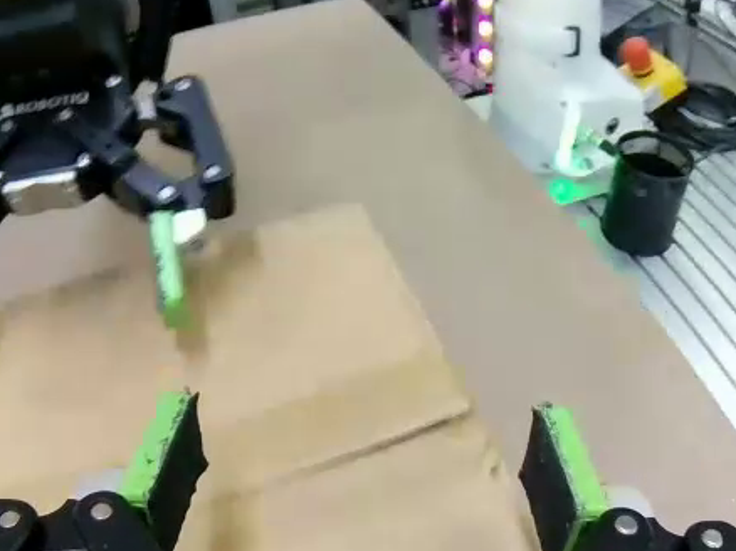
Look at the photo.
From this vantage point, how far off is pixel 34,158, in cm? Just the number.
21.1
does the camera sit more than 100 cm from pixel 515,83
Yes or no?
no
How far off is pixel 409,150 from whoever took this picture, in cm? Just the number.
47.7
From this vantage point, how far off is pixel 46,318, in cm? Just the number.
23.2
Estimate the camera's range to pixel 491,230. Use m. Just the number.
0.405
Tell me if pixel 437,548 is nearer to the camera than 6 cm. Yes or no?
no
